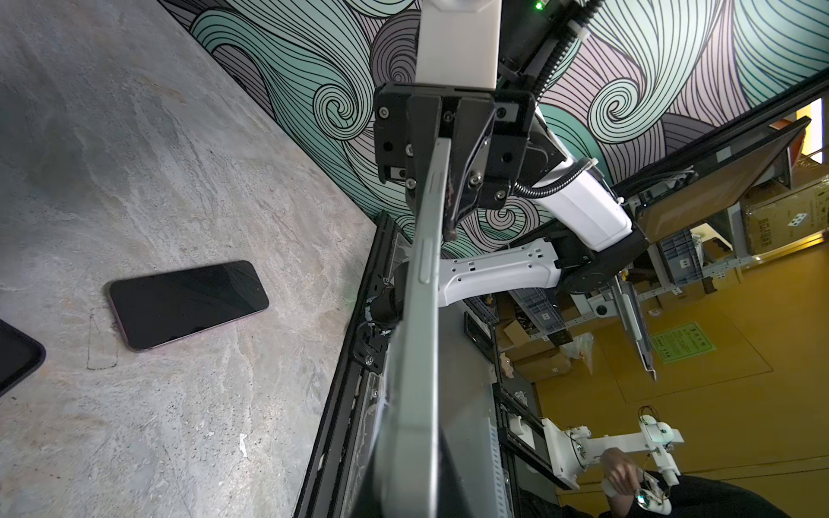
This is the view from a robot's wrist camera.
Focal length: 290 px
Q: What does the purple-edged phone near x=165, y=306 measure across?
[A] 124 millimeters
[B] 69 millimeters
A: [B]
